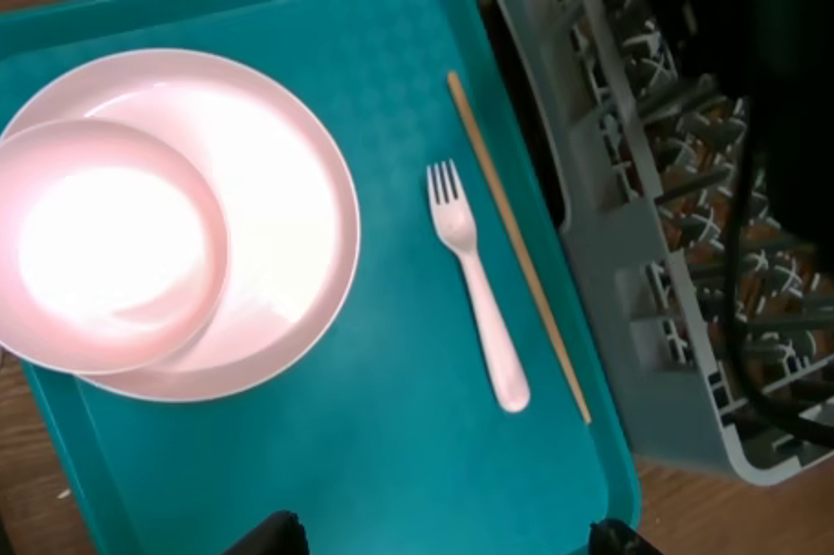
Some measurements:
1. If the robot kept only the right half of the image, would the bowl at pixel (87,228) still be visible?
No.
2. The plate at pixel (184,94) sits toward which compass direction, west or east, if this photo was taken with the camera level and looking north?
West.
